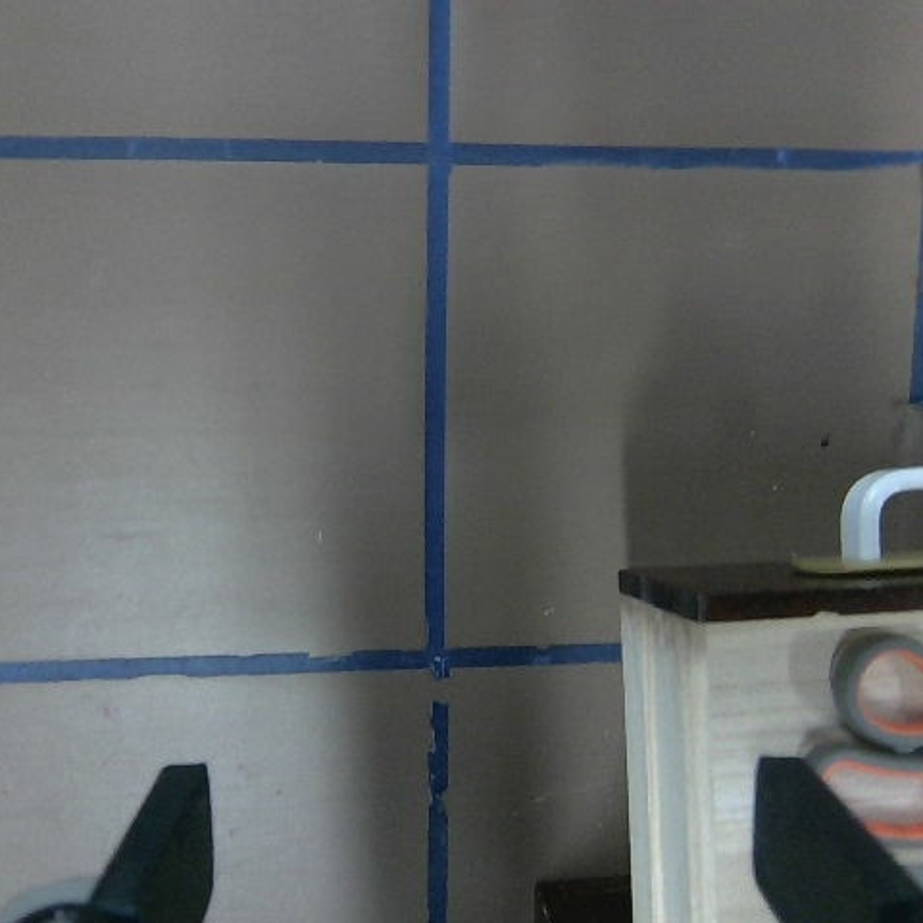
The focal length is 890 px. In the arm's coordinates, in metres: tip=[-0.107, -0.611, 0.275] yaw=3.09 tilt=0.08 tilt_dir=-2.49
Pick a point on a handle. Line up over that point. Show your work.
Handle: pixel (873, 489)
Going straight down, the gripper lands at: (402, 550)
Gap right in the picture: about 0.158 m
Gap up in the picture: about 0.036 m
Picture right, in the arm's axes = (cos(yaw), sin(yaw)) = (cos(3.09), sin(3.09)) = (-0.999, 0.052)
Picture up, in the arm's axes = (-sin(yaw), cos(yaw)) = (-0.052, -0.999)
Move = gap right * picture right + gap up * picture up = 0.158 * (-0.999, 0.052) + 0.036 * (-0.052, -0.999) = (-0.160, -0.028) m
Goal = tip + move = (-0.107, -0.611) + (-0.160, -0.028) = (-0.267, -0.639) m
Distance to move = sqrt((-0.160)^2 + (-0.028)^2) = 0.162 m
Lined up before the move (within 0.02 m)? 0.162 >= 0.02, so no
